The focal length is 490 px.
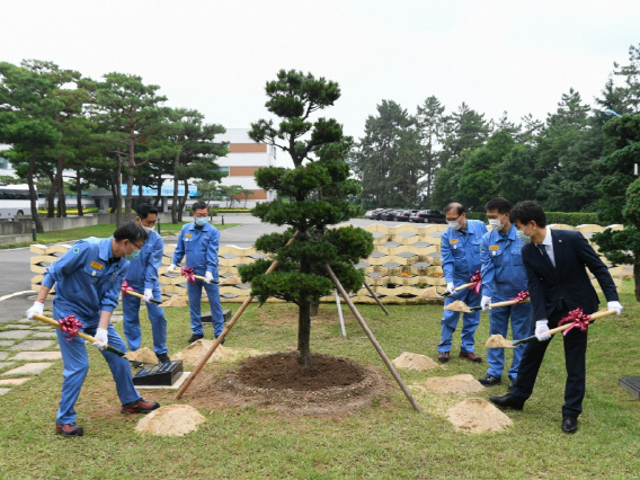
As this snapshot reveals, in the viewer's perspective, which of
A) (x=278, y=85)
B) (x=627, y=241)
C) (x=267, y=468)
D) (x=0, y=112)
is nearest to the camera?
(x=267, y=468)

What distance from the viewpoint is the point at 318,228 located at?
490 cm

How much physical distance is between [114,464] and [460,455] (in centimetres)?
232

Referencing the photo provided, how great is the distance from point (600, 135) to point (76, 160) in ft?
107

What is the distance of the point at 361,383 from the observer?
459 centimetres

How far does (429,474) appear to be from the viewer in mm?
3133

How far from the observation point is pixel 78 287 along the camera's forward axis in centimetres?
377

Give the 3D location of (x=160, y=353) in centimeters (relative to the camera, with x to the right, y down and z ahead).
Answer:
(-184, 131, 570)

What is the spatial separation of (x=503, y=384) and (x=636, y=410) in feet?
3.87

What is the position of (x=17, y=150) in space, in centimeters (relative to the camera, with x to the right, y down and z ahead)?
(-1515, -449, 2470)

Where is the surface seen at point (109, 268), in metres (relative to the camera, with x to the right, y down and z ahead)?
(-1.63, 0.22, 3.84)

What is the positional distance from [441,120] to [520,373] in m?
61.1

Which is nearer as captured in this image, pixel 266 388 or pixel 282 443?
pixel 282 443

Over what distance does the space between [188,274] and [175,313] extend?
2.22m

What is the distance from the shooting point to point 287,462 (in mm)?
3283

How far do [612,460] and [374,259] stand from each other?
20.2ft

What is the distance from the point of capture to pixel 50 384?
4.84 m

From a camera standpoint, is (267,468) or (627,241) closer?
(267,468)

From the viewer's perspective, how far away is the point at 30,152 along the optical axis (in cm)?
2486

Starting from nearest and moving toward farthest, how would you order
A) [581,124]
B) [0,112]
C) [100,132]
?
[0,112] < [100,132] < [581,124]

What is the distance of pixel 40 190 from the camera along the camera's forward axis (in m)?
51.5

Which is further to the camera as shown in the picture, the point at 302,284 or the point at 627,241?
the point at 627,241

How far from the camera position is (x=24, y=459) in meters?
3.31
